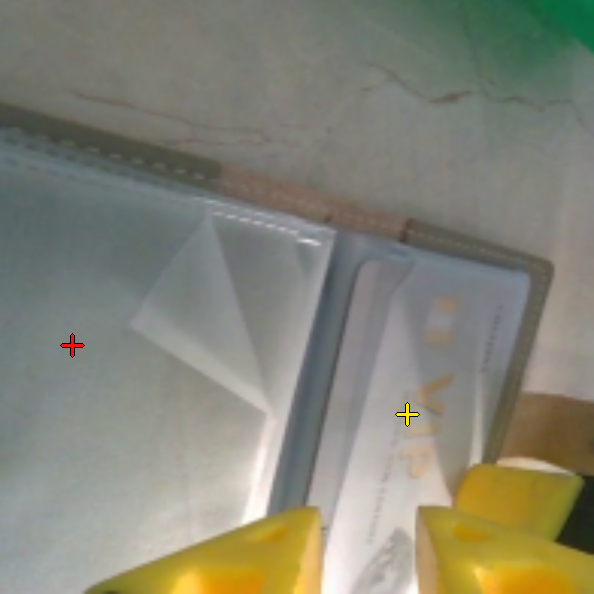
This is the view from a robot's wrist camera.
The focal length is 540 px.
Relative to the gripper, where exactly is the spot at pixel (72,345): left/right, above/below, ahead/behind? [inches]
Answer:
left: 1.8 inches, up: 1.3 inches, forward: 0.2 inches
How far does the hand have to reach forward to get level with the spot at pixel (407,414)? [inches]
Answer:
~1.5 inches
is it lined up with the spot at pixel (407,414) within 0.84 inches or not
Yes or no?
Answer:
yes
